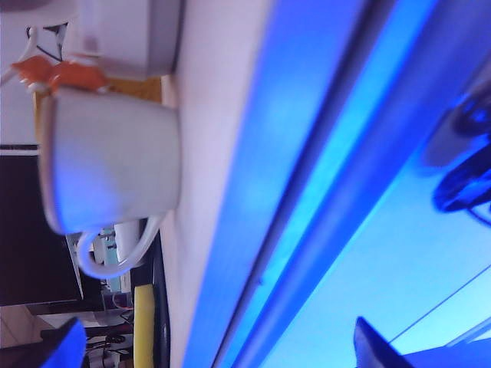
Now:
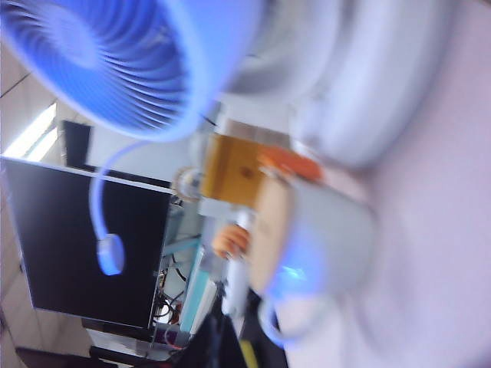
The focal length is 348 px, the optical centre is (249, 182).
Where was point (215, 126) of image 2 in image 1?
hidden
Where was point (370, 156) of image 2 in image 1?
[149, 47]
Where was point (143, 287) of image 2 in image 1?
[61, 260]
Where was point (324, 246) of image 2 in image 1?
[112, 160]
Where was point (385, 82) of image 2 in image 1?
out of view
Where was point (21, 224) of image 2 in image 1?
out of view
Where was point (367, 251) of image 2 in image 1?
[171, 156]
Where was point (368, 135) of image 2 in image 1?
[125, 18]
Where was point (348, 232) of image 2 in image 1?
[143, 140]
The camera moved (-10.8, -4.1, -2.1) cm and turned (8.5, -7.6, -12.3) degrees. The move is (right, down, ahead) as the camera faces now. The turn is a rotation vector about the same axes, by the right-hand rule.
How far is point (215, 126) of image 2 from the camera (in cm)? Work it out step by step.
Match in image 1: hidden, so can't triangulate
Depth by eye ≈ 64.9 cm
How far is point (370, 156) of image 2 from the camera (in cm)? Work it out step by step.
Match in image 1: (149, 47)
Lens distortion: small
Corrected for the turn = (149, 47) rotated by (-8.5, 7.6, 12.3) degrees = (224, 94)
Parallax in x = 224 − 370 = -146 px
Pixels from centre = 224 − 249 = -25 px
Depth = (focal length × move right − pixels from centre × move ahead) / parallax = (348 × (-10.8) − (-25) × (-2.1)) / (-146) = (-3758.4 − 52.5) / (-146) = -3810.9 / (-146) = 26.1 cm
